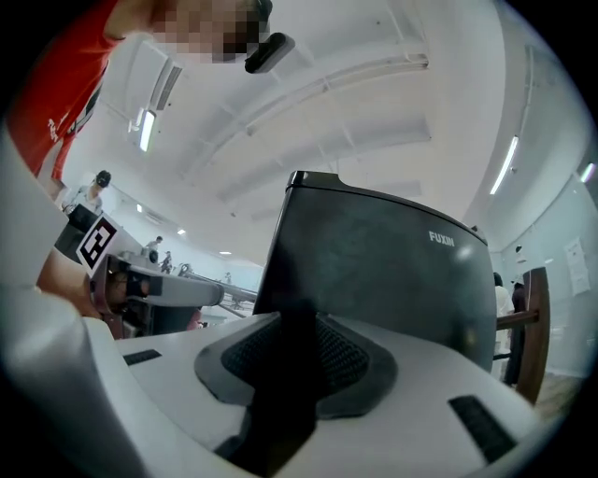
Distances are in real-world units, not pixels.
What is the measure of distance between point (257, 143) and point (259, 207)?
7.915ft

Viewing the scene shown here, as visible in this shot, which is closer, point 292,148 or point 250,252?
point 292,148

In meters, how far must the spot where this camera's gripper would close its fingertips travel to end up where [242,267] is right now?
6.003

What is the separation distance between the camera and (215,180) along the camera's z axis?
351.8 centimetres

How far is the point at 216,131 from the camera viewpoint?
82.09 inches

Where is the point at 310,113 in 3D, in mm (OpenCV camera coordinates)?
(187, -2087, 1821)

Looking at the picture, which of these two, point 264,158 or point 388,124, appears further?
point 264,158

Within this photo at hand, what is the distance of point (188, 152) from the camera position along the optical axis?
8.226 feet

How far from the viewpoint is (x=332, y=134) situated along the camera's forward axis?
6.963 ft

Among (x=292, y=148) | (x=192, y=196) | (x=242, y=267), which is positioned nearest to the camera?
(x=292, y=148)

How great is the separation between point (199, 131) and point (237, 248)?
13.313 ft

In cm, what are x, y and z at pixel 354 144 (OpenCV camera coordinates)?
(101.5, -178.9, 218.7)

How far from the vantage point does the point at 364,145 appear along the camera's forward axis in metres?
2.129

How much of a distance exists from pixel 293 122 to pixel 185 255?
489.8 cm

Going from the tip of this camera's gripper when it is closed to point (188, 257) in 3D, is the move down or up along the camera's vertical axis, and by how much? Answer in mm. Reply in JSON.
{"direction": "down", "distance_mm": 469}

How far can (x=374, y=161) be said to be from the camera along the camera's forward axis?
8.038ft

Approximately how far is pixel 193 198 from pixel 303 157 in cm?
353.1

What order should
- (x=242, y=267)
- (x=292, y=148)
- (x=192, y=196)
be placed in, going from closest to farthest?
(x=292, y=148) < (x=192, y=196) < (x=242, y=267)

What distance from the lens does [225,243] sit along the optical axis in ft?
15.886

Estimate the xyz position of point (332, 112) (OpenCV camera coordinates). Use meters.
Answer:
(0.526, -2.062, 1.752)

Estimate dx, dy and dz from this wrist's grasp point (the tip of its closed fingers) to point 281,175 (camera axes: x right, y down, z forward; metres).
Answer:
(-0.401, -1.600, 3.017)

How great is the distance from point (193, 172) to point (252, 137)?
6.801 feet

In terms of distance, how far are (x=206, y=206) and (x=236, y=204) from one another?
100.1 centimetres

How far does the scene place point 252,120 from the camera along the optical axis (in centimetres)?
186.8

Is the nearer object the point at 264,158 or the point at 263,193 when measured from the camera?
the point at 264,158

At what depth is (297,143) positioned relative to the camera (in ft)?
7.861

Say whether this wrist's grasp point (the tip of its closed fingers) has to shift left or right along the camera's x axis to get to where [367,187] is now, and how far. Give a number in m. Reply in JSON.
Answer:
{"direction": "right", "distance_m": 1.662}
